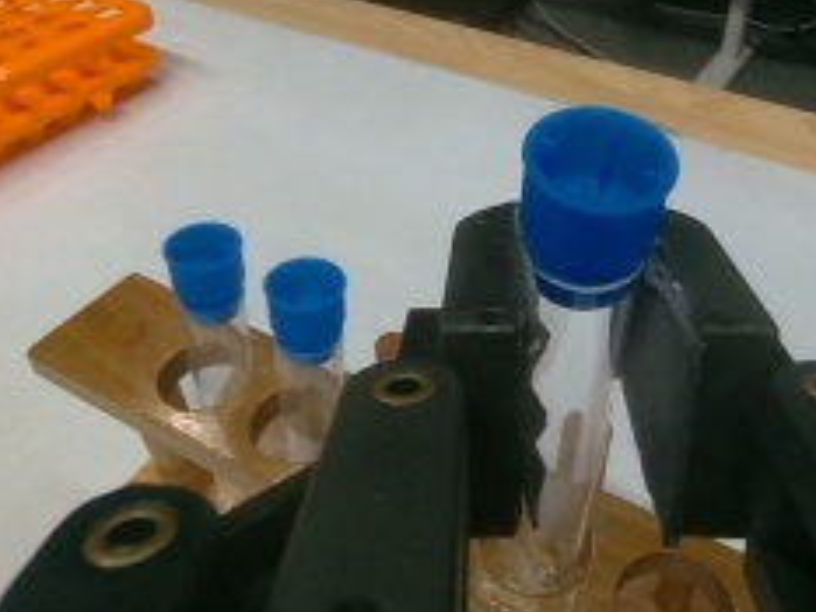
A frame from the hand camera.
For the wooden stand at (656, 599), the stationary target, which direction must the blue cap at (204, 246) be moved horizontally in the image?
right
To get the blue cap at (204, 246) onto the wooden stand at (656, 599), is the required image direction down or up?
down
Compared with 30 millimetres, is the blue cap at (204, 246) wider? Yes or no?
no
